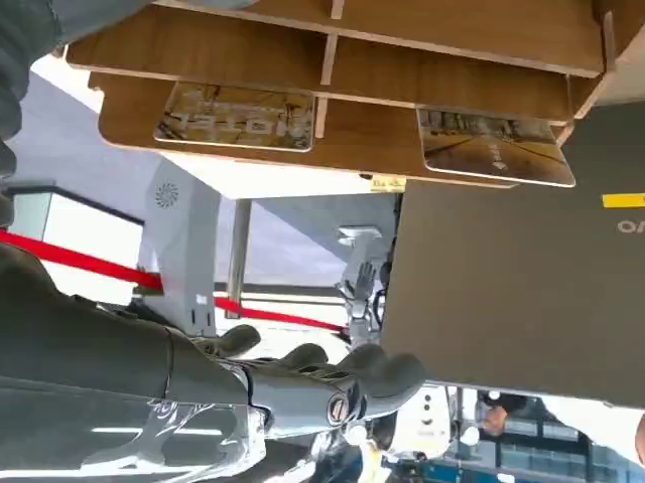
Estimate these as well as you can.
Operator: Taking 300 millimeters as the threshold, is point (137, 63) beyond it from the camera? Answer yes or no.
Robot: no
Operator: Please estimate how far point (197, 84) lies from point (489, 88). Answer in mm. A rough figure will do.
Robot: 120 millimeters
Operator: Check if point (544, 223) is closer to camera than point (334, 155). Answer yes or no.
Robot: no
Operator: Depth reading at point (197, 84)? Answer in mm. A rough figure will do.
Robot: 173 millimeters
Operator: What's the camera depth reading for point (539, 83)? Answer in mm. A rough figure will do.
Robot: 186 millimeters
